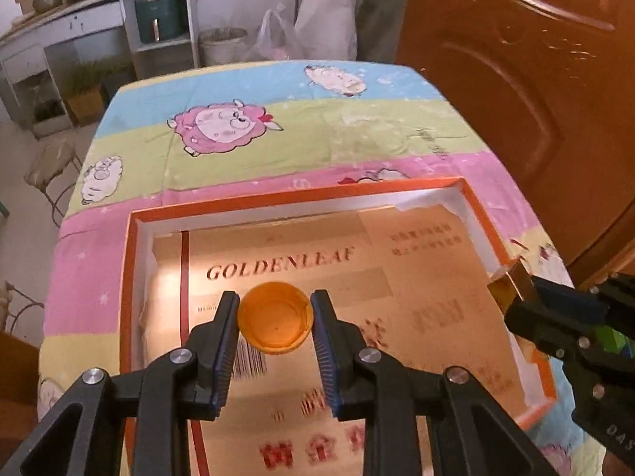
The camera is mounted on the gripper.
**Question:** the orange cap located at <275, 315> how wide
**Answer:** Around 2.9 centimeters

**Question:** What's the depth of the orange cap located at <275, 315> in this frame?
**Answer:** Around 11.5 centimeters

